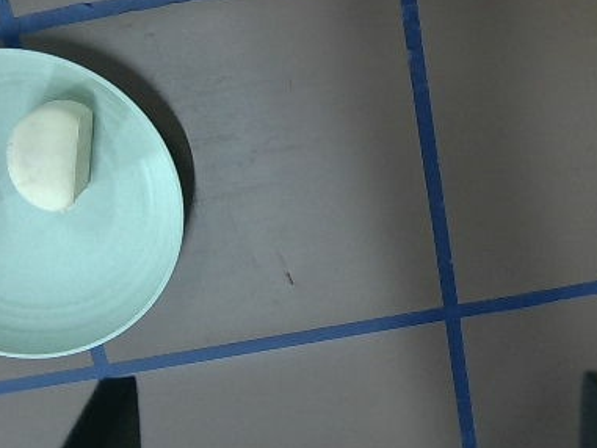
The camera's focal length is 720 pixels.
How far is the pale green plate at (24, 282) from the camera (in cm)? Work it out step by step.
Physical size ≈ 19.7 cm
Edges: (18, 50), (18, 356)
Size in pixels = 356 − 50 = 306 px
Distance from the camera = focal length × physical size ÷ size in pixels = 720 × 19.7 ÷ 306 = 46.4 cm
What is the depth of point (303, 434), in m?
0.508
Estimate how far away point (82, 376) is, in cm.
49.6
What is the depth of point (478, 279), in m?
0.479
